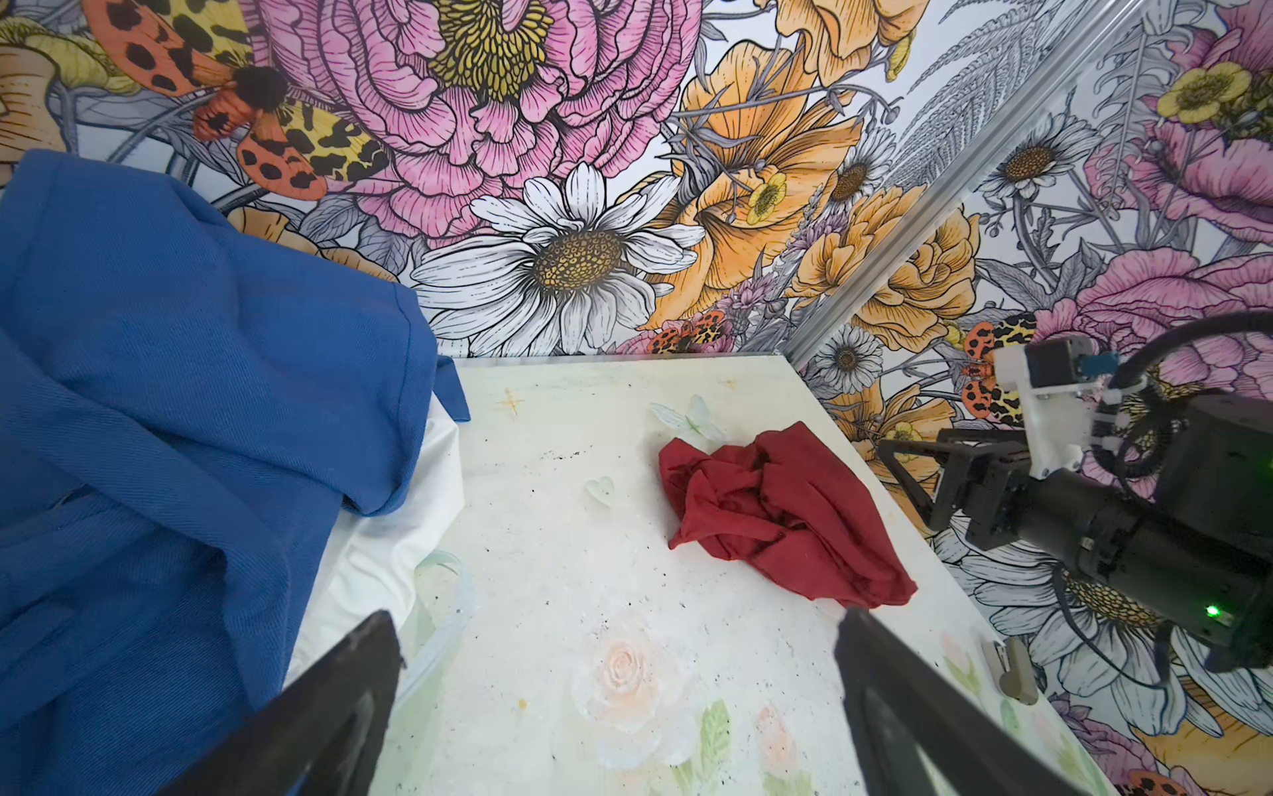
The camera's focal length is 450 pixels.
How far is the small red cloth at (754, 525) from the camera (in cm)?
51.4
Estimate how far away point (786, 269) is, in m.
0.704
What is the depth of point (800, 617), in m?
0.491
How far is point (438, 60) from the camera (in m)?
0.315
